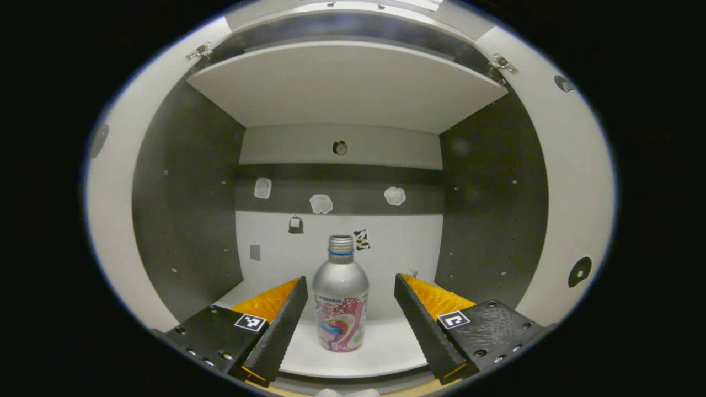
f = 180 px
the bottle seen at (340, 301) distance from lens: 5.6 in
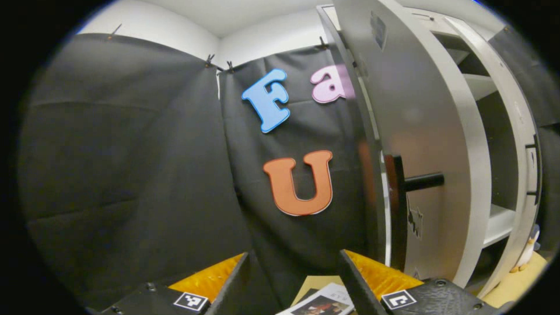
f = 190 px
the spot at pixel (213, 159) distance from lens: 31.9 in
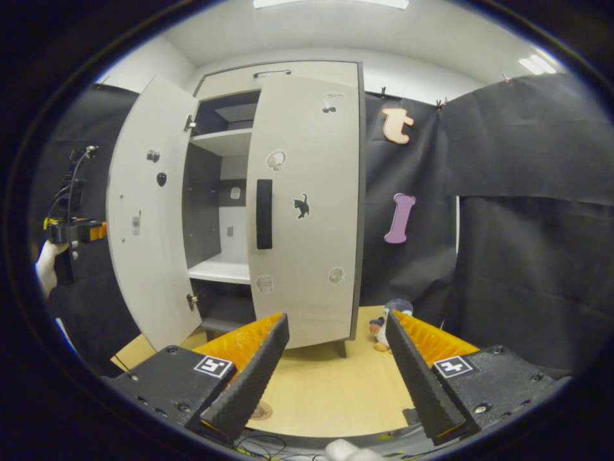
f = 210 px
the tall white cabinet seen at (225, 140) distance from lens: 20.3 in
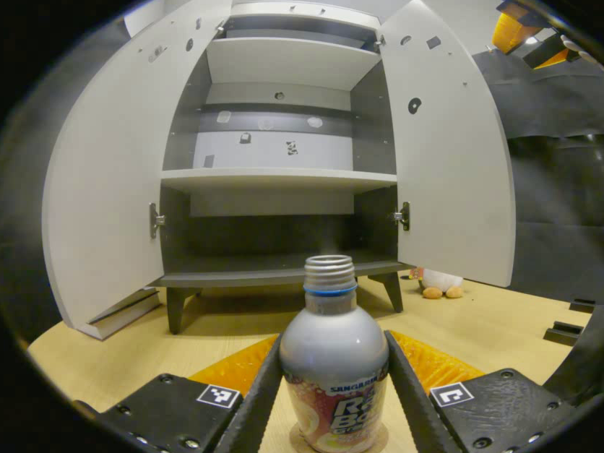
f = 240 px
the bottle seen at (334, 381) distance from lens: 3.4 in
